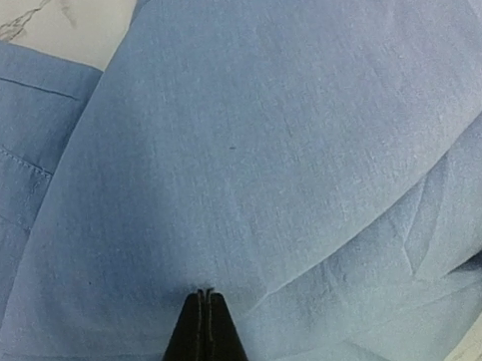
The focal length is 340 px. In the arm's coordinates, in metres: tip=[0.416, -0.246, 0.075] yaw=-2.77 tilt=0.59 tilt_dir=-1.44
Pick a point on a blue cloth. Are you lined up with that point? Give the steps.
Blue cloth: at (290, 142)
Going straight down, the gripper lands at: (185, 260)
Error right in the image ≈ 0.029 m
Error up in the image ≈ 0.051 m
Image right, in the arm's axes = (cos(yaw), sin(yaw)) = (cos(-2.77), sin(-2.77)) = (-0.932, -0.363)
Image up, in the arm's axes = (-sin(yaw), cos(yaw)) = (0.363, -0.932)
Move = error right × image right + error up × image up = 0.029 × (-0.932, -0.363) + 0.051 × (0.363, -0.932) = (-0.009, -0.058) m
Target = tip + move = (0.416, -0.246) + (-0.009, -0.058) = (0.407, -0.304) m
Length of the move = √((-0.009)² + (-0.058)²) = 0.059 m
Lined up (within 0.02 m)? 0.059 ≥ 0.02, so no
